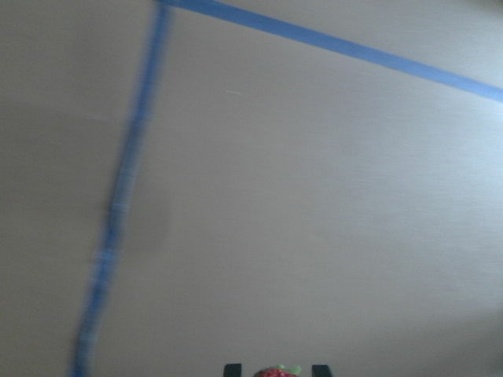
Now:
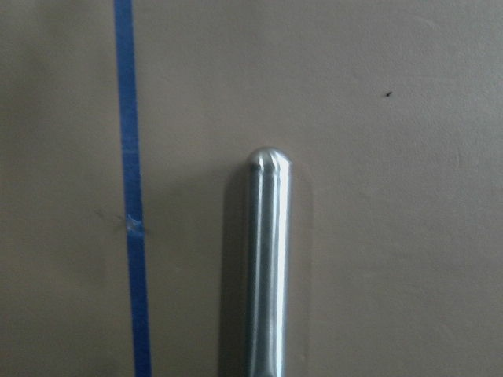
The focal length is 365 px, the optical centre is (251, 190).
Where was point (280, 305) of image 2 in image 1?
out of view
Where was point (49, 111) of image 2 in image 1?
out of view
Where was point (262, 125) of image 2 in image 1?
out of view
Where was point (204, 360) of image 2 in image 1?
out of view
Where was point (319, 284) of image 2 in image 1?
out of view
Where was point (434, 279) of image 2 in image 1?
out of view
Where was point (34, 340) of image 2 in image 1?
out of view
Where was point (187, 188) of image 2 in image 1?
out of view
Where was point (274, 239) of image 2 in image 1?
out of view
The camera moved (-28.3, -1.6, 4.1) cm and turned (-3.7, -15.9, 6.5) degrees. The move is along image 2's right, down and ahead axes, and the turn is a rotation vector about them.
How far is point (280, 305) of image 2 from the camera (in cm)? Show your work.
In image 1: out of view, so can't triangulate
Estimated depth ≈ 18.8 cm
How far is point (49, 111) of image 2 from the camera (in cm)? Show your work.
In image 1: out of view, so can't triangulate
Estimated depth ≈ 19.7 cm
